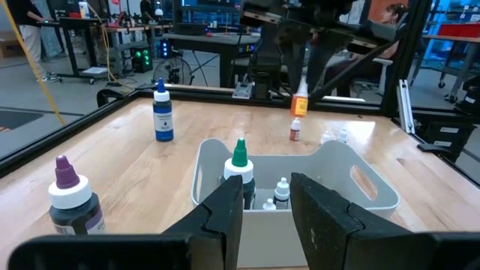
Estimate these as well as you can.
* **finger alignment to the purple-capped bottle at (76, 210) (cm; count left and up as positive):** (+14, -6)
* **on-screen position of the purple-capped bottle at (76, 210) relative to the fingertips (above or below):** below
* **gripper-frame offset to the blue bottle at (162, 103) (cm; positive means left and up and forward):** (+15, -4, +33)
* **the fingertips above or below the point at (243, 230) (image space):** above
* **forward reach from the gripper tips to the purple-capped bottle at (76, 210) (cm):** 6
